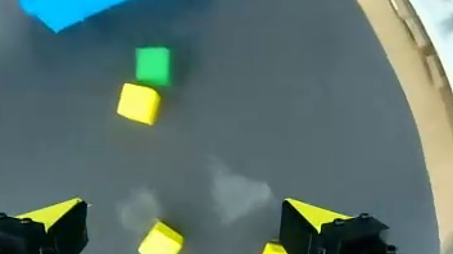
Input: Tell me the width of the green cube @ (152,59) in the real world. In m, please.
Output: approximately 0.032 metres
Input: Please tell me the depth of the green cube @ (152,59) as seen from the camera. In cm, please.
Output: approximately 25.4 centimetres
